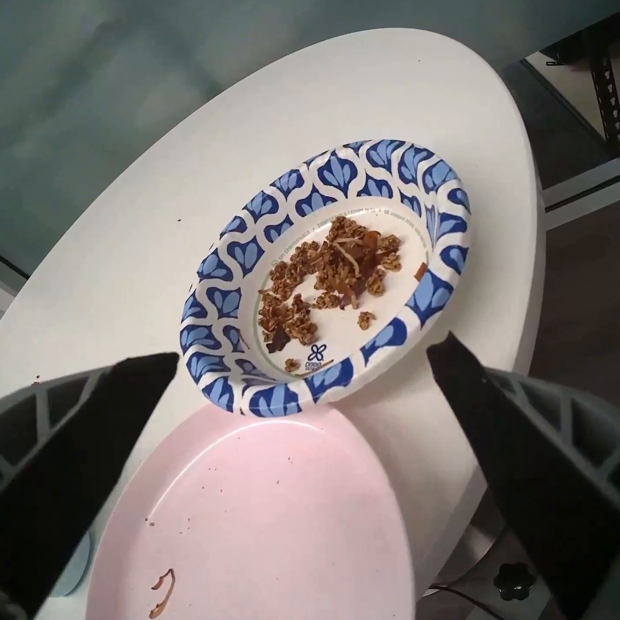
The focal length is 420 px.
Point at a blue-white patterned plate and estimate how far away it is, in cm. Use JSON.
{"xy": [393, 185], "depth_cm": 25.3}
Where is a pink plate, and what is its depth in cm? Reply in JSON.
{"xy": [274, 523], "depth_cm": 18.1}
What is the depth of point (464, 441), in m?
0.161
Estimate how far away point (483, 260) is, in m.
0.210
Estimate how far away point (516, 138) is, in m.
0.249
